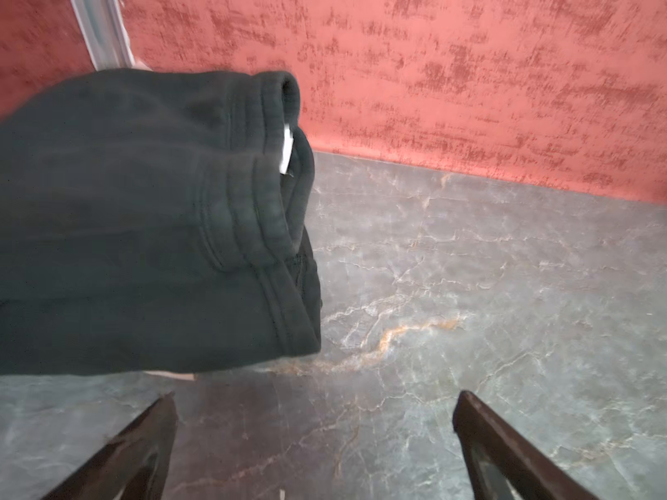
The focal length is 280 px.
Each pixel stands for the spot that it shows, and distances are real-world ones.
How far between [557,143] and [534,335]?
0.33 meters

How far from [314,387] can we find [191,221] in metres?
0.13

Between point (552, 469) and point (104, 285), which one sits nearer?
point (552, 469)

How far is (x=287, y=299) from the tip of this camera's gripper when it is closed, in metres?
0.08

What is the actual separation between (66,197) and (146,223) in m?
0.05

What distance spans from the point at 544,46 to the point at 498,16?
2.79 inches

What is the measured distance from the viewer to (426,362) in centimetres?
22.0

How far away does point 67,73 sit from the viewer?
299mm

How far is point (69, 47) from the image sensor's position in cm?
29.9

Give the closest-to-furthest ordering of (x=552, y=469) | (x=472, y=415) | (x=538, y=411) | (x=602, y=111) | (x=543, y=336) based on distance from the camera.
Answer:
(x=552, y=469) → (x=472, y=415) → (x=538, y=411) → (x=543, y=336) → (x=602, y=111)

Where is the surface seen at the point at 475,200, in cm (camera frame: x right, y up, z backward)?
(19.0, 6.3, -39.2)

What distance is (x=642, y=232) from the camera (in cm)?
41.0

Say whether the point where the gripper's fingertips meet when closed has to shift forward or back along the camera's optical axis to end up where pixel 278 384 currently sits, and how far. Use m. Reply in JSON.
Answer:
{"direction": "forward", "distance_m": 0.094}

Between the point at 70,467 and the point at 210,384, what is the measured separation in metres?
0.07

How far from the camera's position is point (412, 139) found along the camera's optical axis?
0.44m

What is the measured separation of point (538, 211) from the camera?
40.0 cm

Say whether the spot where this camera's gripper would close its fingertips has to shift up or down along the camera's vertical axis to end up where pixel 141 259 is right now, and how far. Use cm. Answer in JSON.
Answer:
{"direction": "up", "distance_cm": 4.6}

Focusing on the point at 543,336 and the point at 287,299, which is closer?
the point at 287,299

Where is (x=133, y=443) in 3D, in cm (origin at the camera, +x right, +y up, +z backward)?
(-5.2, -4.7, -7.0)

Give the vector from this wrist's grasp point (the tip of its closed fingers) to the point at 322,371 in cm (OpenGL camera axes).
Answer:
(-0.2, -3.0, -10.6)

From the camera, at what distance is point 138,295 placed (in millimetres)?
152

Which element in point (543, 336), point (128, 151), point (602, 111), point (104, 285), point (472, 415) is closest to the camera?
point (472, 415)

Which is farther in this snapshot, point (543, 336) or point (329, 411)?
point (543, 336)

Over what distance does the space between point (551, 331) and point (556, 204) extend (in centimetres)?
23.9

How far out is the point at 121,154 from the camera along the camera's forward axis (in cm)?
16.3

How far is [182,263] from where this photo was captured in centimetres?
15.3

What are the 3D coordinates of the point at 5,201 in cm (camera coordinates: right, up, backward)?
(-18.4, 2.5, -14.5)
